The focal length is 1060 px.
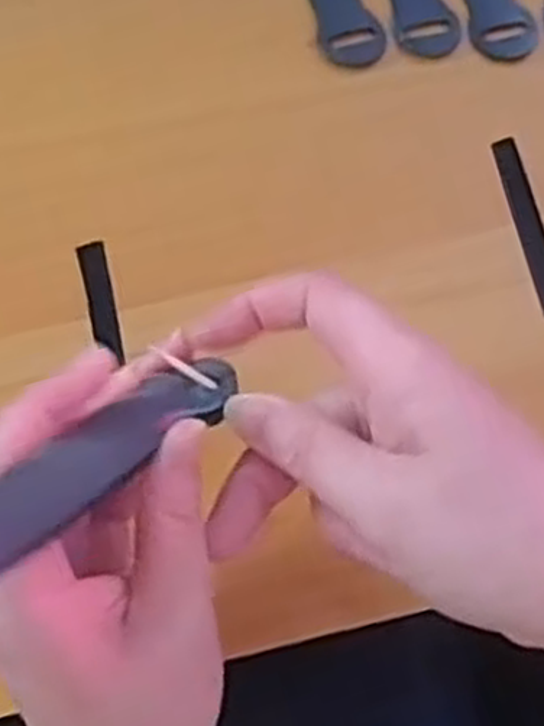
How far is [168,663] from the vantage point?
29.1 centimetres

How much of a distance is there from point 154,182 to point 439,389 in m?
0.175

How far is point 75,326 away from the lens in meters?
0.395

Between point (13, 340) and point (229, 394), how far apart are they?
12.2cm

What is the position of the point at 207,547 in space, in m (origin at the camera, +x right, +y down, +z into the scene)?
(-0.018, 0.050, 0.298)

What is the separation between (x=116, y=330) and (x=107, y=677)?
132mm

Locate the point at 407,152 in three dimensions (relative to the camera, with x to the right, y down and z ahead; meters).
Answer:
(0.052, -0.081, 0.401)

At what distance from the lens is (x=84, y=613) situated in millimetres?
279

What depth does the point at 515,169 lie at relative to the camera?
40.7 cm

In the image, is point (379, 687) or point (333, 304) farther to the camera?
point (379, 687)

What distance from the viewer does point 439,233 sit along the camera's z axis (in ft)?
1.304

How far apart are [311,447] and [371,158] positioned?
15.4cm

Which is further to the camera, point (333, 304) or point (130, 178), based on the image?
point (130, 178)

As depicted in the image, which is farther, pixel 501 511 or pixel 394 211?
pixel 394 211

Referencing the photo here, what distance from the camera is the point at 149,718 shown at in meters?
0.291

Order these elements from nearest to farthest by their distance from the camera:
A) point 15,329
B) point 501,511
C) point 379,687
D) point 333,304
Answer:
point 501,511 < point 333,304 < point 15,329 < point 379,687

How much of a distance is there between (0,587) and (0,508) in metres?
0.029

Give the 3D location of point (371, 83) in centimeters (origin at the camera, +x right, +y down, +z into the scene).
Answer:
(3.9, -11.1, 40.9)

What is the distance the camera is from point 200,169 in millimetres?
405

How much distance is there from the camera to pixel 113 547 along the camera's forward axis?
12.23 inches

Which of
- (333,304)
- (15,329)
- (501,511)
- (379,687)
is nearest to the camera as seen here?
(501,511)

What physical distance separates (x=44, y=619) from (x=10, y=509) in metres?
0.037

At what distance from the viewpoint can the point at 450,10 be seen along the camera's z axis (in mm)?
420
